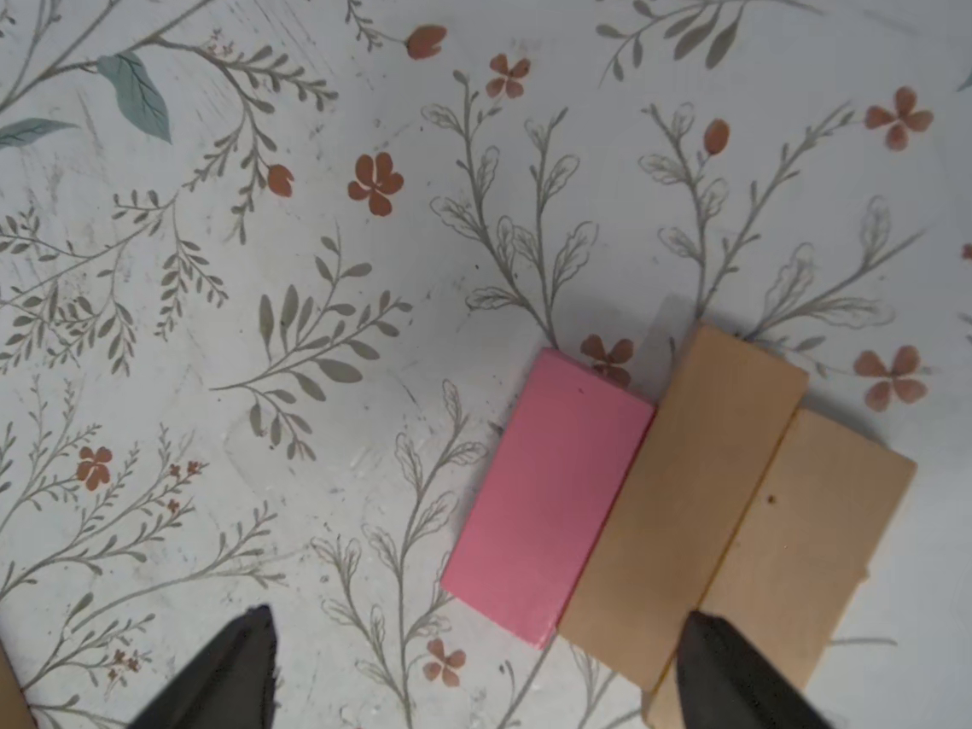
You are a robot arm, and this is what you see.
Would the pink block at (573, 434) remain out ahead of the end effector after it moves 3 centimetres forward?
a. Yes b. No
a.
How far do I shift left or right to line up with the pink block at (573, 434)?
Right: 2.0 centimetres.
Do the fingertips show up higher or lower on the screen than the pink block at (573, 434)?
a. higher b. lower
b.
